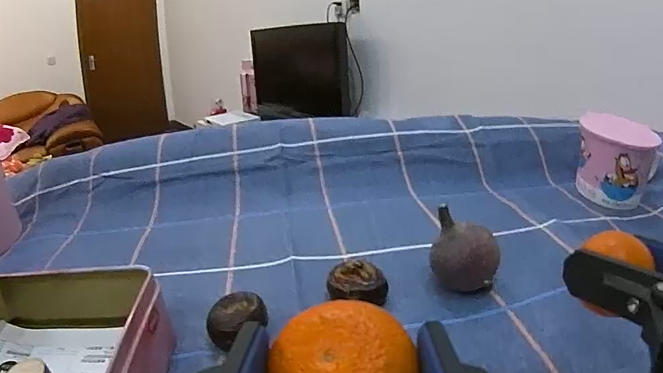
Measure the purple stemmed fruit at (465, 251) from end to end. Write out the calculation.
Actual size: about 4.5 cm
Endpoints: (458, 291), (471, 223)
Size in pixels = sqrt((471 - 458)^2 + (291 - 223)^2) = 69 px
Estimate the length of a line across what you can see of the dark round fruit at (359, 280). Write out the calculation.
Actual size: about 3.9 cm
Endpoints: (327, 276), (387, 284)
Size in pixels = sqrt((387 - 327)^2 + (284 - 276)^2) = 61 px
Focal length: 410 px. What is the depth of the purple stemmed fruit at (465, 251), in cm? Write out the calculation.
Depth = focal length * actual size / size in pixels = 410 * 4.5 / 69 = 26.7 cm
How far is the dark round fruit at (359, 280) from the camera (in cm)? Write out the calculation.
Depth = focal length * actual size / size in pixels = 410 * 3.9 / 61 = 26.2 cm
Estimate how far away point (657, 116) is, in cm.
80.7
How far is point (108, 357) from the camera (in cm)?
21.3
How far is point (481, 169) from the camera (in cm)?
44.6
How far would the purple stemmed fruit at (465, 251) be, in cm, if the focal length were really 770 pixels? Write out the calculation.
Depth = focal length * actual size / size in pixels = 770 * 4.5 / 69 = 50.2 cm
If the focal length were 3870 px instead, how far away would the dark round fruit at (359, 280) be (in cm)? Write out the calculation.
Depth = focal length * actual size / size in pixels = 3870 * 3.9 / 61 = 247.4 cm
